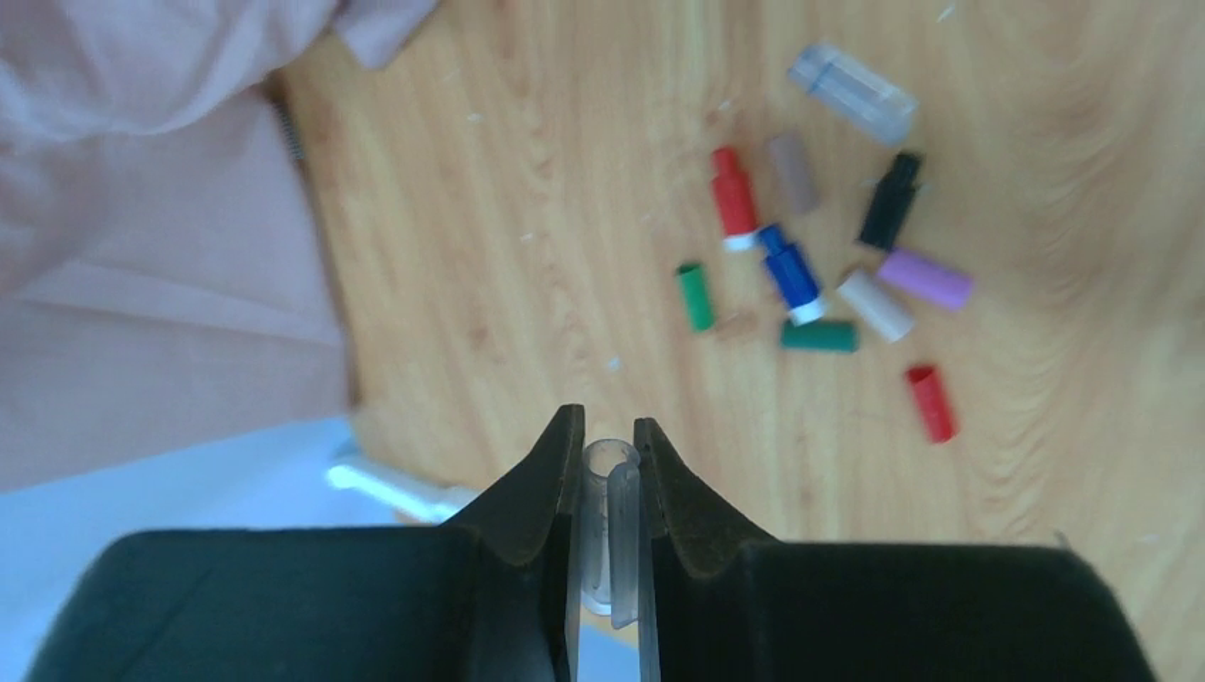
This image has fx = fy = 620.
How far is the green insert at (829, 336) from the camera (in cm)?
24.8
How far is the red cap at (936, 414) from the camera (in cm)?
25.3
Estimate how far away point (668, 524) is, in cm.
8.0
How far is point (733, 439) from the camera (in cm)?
32.0
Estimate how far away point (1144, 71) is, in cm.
16.4
